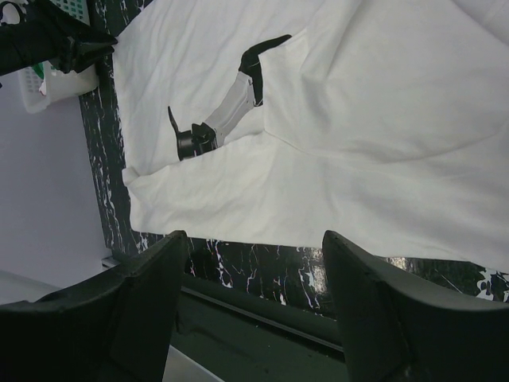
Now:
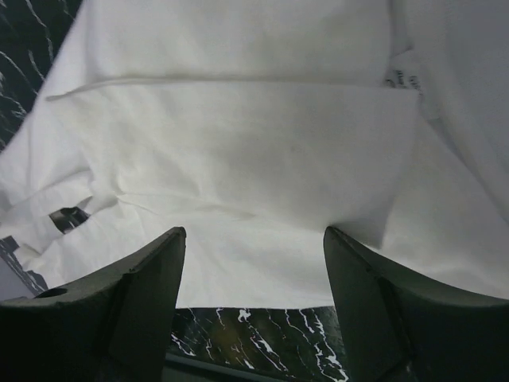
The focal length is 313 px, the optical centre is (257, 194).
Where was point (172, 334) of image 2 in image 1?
[221, 262]
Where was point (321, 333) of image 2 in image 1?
hidden
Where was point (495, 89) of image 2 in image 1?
out of view
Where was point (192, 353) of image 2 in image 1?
[229, 285]
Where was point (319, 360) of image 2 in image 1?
hidden
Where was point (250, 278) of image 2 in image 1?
[331, 201]
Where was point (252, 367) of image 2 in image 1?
[284, 303]
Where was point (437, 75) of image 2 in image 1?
out of view
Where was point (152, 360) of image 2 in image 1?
on the gripper
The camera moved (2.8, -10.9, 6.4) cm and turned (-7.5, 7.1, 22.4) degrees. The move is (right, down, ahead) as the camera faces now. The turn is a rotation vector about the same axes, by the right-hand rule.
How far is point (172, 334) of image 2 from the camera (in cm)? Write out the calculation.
In image 1: (221, 262)
Lens distortion: small
With the camera's turn undone = (221, 262) rotated by (7.5, -7.1, -22.4) degrees = (204, 238)
Shift in y = 238 - 334 = -96 px
Pixels from centre = 238 - 194 = 44 px
Depth = (focal length * move down - pixels from centre * move ahead) / shift = (313 * (-10.9) - 44 * 6.4) / (-96) = (-3411.7 - 281.6) / (-96) = -3693.3 / (-96) = 38.5 cm
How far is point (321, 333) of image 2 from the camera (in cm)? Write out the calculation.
In image 1: hidden, so can't triangulate
Depth ~ 22.7 cm
